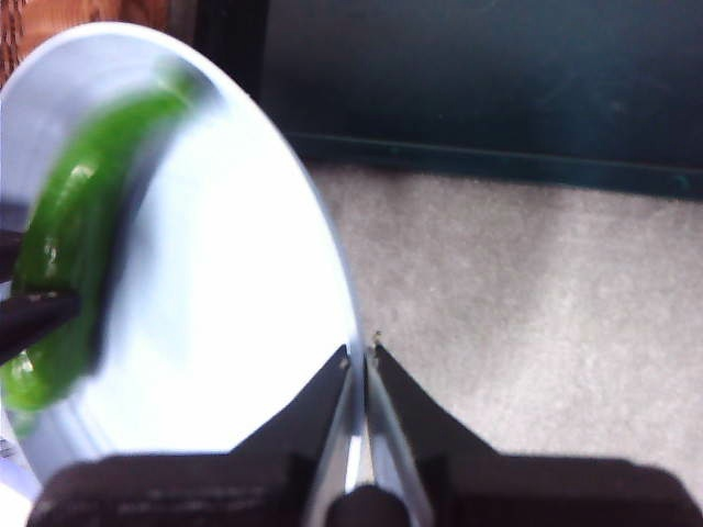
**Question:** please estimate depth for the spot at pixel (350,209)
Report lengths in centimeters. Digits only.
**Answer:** 24.0

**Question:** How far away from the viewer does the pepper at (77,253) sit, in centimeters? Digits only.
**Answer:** 18.8

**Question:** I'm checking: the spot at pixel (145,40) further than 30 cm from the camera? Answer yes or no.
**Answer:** no

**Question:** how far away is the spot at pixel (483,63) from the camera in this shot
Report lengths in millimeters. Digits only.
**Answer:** 205

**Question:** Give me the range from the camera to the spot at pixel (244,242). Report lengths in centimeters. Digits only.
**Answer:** 16.0

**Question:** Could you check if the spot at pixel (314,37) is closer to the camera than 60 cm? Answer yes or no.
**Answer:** yes

